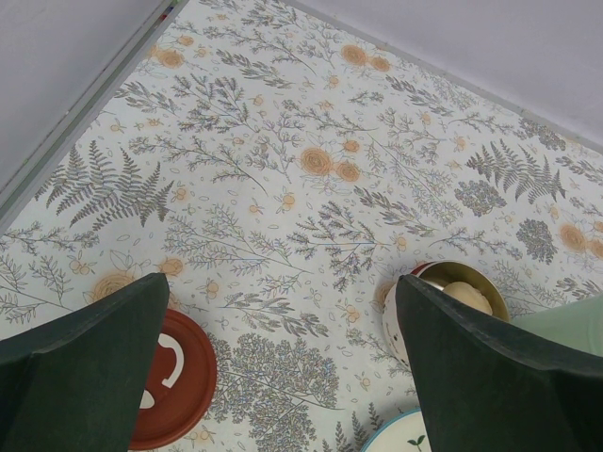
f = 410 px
Prompt: Is the white plate at (401, 432) at a distance of at most 10cm from the gripper's fingertips, in a straight line? Write 1 for yes and 0 for no.
Response: 0

Prompt: Is the cream-lidded bowl at (443, 272) farther than 10cm from the gripper's fingertips by straight-line distance? Write 1 for yes and 0 for no.
Response: 1

